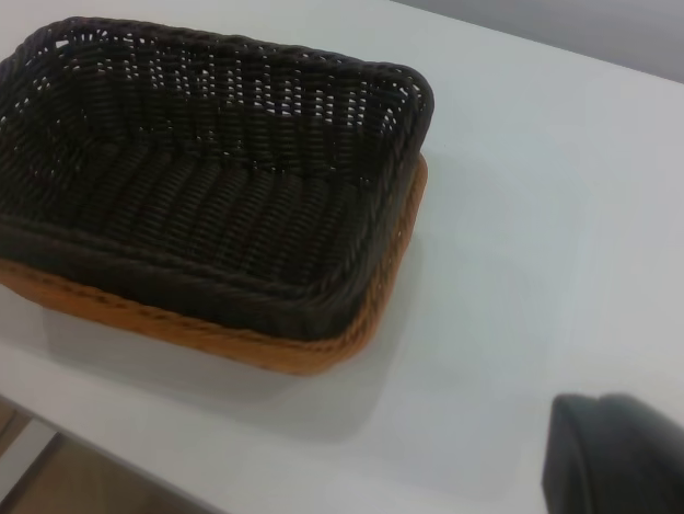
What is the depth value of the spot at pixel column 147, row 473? 41.9 centimetres.
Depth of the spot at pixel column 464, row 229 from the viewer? 54.1 centimetres.
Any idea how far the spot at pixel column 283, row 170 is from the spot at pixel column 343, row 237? 8.6 centimetres.
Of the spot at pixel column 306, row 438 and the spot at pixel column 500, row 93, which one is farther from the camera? The spot at pixel column 500, row 93.
